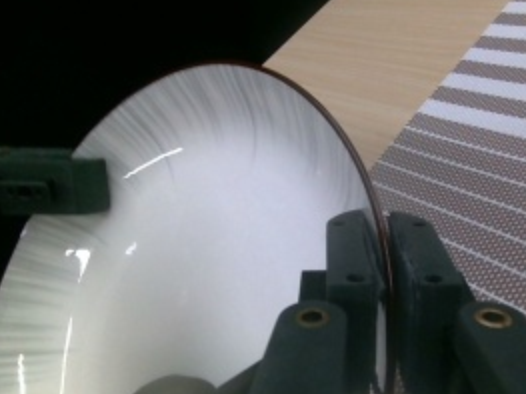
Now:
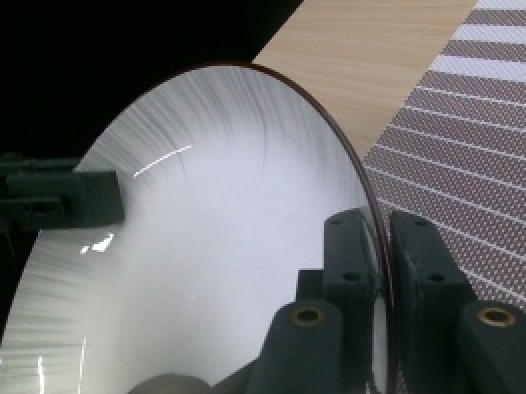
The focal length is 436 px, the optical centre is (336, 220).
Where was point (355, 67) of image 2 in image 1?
[363, 83]
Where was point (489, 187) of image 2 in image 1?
[491, 206]
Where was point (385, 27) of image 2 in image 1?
[393, 48]
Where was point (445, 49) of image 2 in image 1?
[452, 74]
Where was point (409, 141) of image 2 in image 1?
[415, 157]
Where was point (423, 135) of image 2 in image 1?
[429, 153]
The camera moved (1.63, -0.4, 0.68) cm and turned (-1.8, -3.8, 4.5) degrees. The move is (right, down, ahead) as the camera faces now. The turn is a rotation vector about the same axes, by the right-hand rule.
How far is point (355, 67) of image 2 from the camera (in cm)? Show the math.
Match in image 1: (363, 83)
Lens distortion: small
Corrected for the turn = (363, 83) rotated by (1.8, 3.8, -4.5) degrees = (381, 64)
Parallax in x = 381 − 355 = 26 px
Pixels from centre = 381 − 336 = 45 px
Depth = (focal length × move right − pixels from centre × move ahead) / parallax = (436 × 1.63 − 45 × 0.68) / 26 = (710.68 − 30.6) / 26 = 680.08 / 26 = 26.2 cm
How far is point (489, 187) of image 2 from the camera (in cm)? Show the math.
Match in image 1: (491, 206)
Lens distortion: small
Corrected for the turn = (491, 206) rotated by (1.8, 3.8, -4.5) degrees = (523, 178)
Parallax in x = 523 − 489 = 34 px
Pixels from centre = 523 − 336 = 187 px
Depth = (focal length × move right − pixels from centre × move ahead) / parallax = (436 × 1.63 − 187 × 0.68) / 34 = (710.68 − 127.16) / 34 = 583.52 / 34 = 17.2 cm
